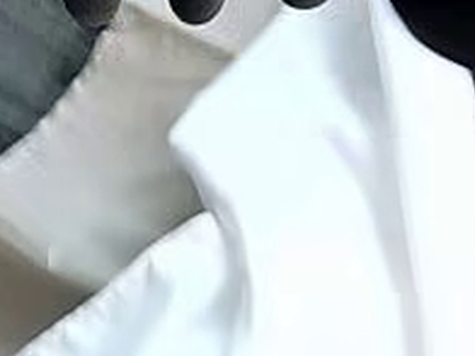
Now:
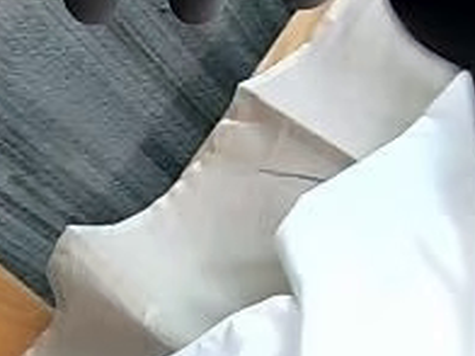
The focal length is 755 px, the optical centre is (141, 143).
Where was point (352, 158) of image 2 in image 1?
[232, 53]
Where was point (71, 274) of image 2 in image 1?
out of view
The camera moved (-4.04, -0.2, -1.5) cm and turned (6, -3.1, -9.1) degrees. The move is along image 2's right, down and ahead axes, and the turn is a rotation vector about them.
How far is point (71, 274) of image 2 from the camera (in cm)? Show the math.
In image 1: out of view, so can't triangulate
Depth by eye ~ 43.5 cm
